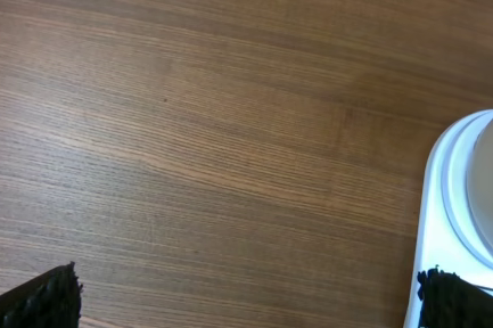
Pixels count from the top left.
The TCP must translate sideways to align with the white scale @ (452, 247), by 161mm right.
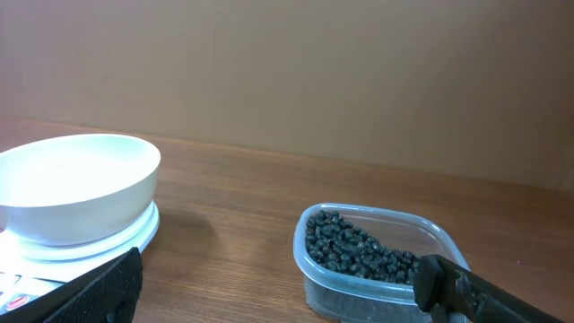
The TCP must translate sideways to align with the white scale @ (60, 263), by 221mm left.
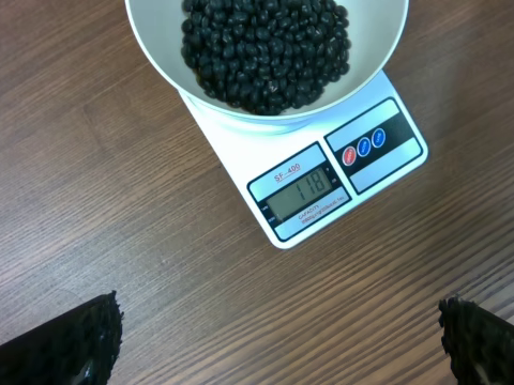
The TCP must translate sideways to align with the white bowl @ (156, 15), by 87mm left.
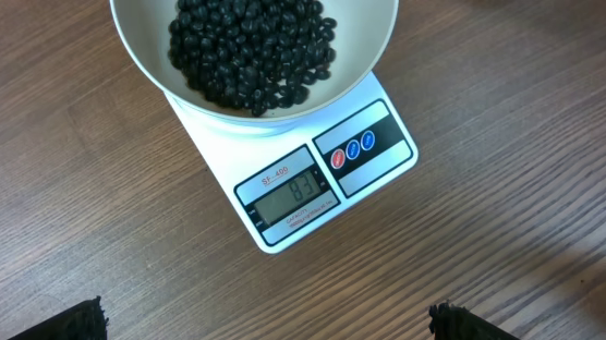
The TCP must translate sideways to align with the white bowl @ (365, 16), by 60mm right.
